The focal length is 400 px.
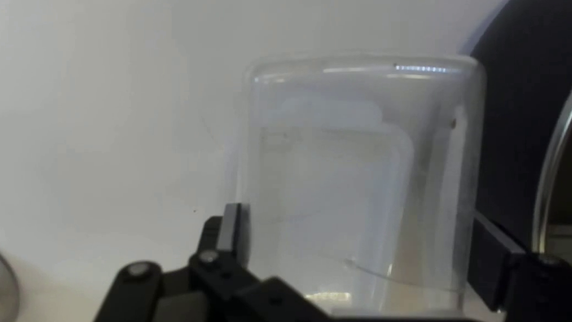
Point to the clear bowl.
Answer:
(362, 186)

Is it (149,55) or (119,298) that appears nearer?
(119,298)

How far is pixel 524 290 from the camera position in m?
0.100

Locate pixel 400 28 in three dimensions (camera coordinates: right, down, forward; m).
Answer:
(0.066, -0.076, 0.240)

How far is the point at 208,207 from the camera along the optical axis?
25.6 centimetres

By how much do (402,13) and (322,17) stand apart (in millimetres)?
47

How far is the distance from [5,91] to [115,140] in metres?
0.066

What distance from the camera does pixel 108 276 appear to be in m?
0.261

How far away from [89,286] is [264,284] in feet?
0.702

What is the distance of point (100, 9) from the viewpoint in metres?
0.223

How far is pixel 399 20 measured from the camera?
0.783ft

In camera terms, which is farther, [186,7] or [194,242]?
[194,242]

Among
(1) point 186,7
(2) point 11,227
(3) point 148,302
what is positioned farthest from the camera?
(2) point 11,227

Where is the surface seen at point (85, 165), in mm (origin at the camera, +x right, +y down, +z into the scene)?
(-123, 3, 242)

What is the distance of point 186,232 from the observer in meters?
0.258

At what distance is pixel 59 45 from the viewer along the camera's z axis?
22.5cm

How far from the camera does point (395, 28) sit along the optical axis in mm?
240

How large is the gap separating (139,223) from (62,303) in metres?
0.080
